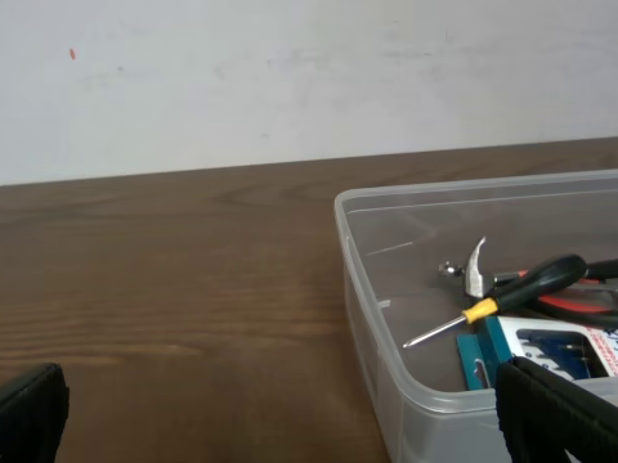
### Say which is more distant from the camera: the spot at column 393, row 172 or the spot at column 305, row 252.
the spot at column 393, row 172

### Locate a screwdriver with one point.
column 523, row 290

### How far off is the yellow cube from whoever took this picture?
I don't see a yellow cube.

